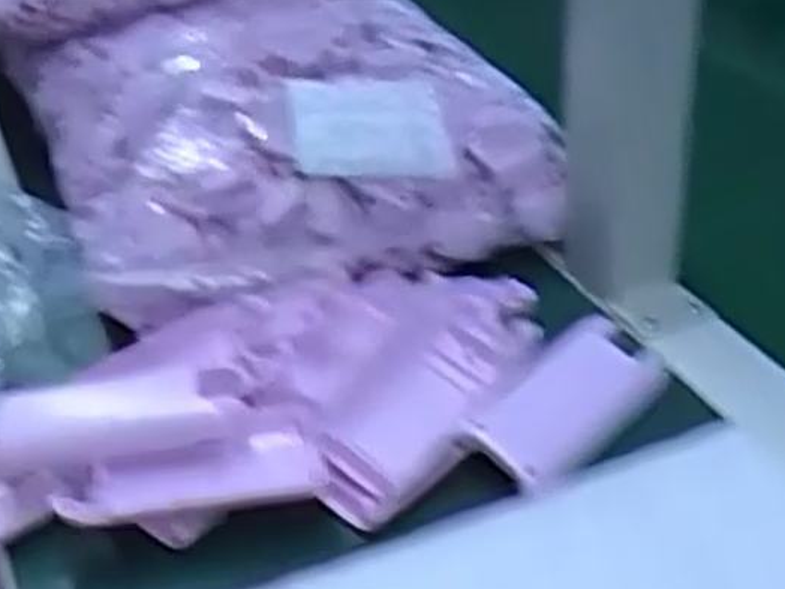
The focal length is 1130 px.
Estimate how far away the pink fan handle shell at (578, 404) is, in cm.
48.6
